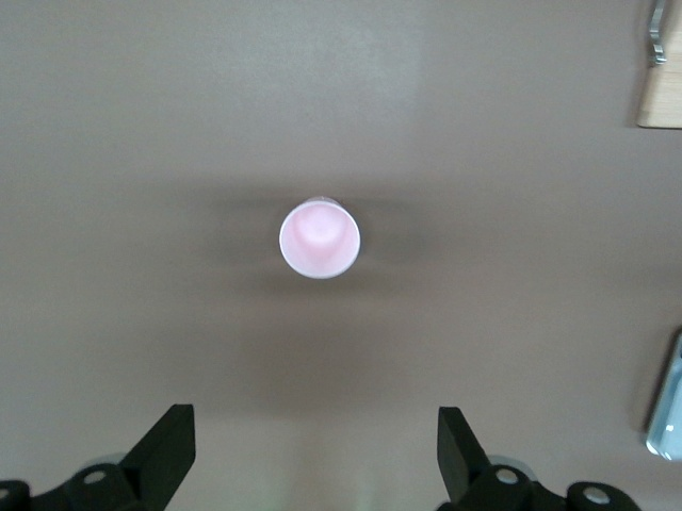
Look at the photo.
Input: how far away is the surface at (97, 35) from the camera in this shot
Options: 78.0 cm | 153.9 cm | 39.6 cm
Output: 39.6 cm
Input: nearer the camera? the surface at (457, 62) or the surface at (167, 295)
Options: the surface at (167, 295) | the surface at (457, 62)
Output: the surface at (457, 62)
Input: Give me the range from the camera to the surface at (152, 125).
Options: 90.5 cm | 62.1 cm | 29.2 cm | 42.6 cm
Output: 42.6 cm
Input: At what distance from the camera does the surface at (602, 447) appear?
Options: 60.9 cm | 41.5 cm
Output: 60.9 cm
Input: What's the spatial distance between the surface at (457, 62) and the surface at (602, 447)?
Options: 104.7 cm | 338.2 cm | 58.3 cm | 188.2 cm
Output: 58.3 cm
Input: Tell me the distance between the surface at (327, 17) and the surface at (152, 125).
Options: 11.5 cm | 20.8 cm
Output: 20.8 cm
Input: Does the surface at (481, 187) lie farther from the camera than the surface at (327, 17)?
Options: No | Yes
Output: Yes
